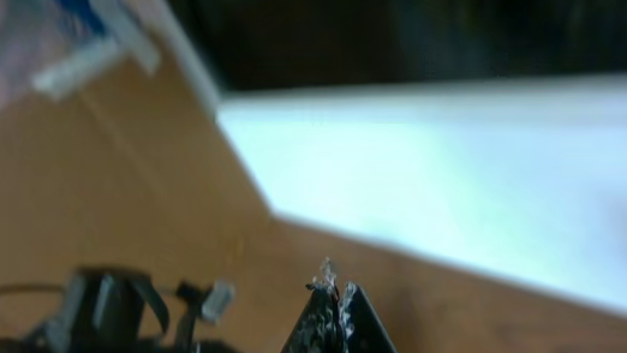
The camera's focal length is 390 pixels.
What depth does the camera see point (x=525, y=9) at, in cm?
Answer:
Around 54.8 centimeters
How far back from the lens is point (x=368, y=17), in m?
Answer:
Around 0.717 meters
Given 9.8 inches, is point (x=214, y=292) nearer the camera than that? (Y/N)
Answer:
N
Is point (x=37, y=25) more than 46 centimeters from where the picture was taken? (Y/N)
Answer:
Y
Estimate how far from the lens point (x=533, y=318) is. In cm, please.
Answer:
Around 64.1 centimeters
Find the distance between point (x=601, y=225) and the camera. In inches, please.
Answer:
Around 20.2 inches
